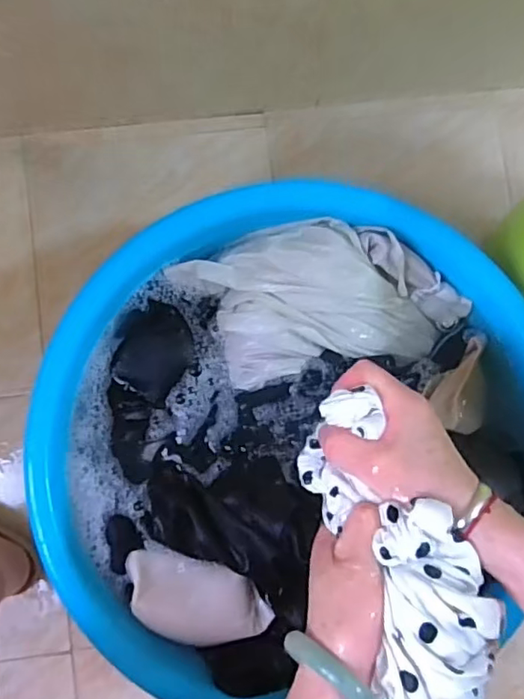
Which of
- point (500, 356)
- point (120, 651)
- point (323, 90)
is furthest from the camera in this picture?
point (323, 90)

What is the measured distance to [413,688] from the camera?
31.3cm

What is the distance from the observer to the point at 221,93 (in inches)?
26.62

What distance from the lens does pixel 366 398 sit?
0.374 meters

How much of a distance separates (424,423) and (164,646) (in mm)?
337

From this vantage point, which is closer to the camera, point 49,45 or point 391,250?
point 391,250

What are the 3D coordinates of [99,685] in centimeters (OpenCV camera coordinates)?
(-18.5, 38.3, 66.5)

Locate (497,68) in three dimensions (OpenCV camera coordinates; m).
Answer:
(0.287, -0.342, 0.709)

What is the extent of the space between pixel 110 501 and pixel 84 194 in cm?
38.5

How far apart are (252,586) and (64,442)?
22.2cm

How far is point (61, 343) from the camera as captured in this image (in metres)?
0.543

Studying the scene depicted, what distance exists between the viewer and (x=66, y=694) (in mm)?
665

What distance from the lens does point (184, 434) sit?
55.6 cm

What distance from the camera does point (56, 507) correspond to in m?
0.530

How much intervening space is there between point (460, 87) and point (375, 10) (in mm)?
203

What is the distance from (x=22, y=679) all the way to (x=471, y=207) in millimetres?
778

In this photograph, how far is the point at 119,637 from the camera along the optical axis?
1.703 ft

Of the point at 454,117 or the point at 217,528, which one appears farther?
the point at 454,117

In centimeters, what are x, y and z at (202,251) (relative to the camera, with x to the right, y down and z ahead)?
(-5.9, -9.8, 59.2)

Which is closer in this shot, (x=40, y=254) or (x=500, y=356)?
(x=500, y=356)

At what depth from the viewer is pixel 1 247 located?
2.387ft

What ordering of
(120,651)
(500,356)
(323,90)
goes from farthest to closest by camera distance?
(323,90), (500,356), (120,651)

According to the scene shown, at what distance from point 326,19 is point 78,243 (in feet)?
1.238
